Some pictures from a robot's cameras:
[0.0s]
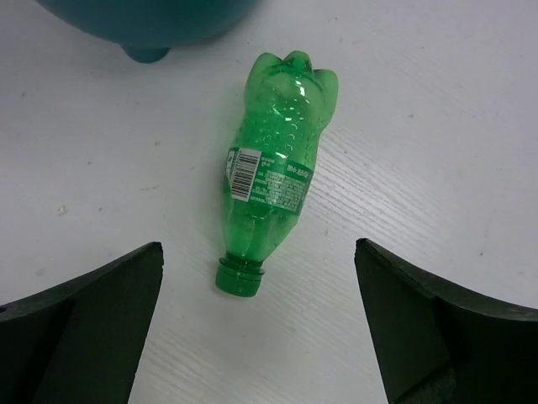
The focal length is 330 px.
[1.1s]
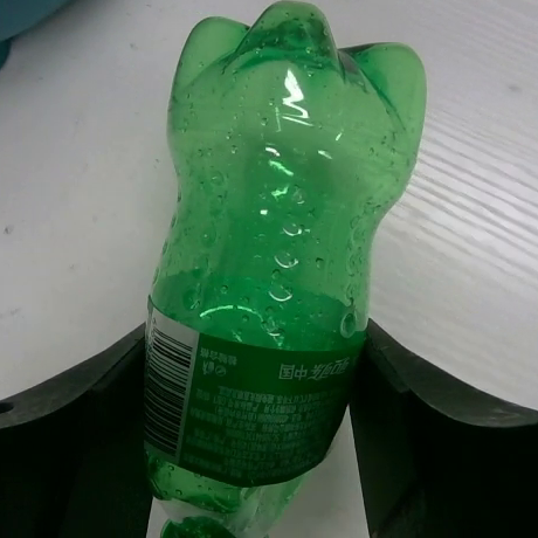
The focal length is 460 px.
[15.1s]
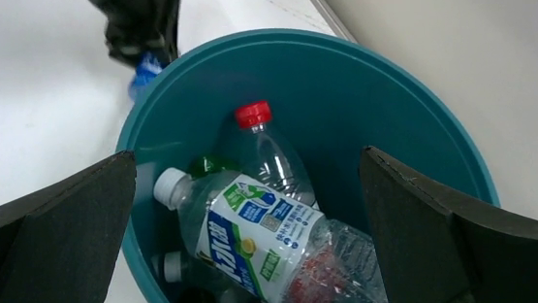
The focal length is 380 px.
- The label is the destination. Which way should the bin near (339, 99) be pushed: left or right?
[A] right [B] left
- B
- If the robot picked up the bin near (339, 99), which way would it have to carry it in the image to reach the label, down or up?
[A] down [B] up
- A
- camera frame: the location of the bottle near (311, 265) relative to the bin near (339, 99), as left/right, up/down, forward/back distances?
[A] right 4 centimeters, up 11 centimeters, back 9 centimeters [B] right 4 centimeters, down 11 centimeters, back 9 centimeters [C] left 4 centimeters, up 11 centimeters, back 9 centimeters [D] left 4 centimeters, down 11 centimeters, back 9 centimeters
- D
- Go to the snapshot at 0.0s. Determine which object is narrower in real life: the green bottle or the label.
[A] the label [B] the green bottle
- A
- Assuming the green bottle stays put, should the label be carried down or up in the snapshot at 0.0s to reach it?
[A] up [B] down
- A
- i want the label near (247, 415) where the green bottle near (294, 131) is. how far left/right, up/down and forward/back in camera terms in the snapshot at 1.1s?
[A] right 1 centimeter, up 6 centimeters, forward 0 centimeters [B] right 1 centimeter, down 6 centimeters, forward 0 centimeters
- A
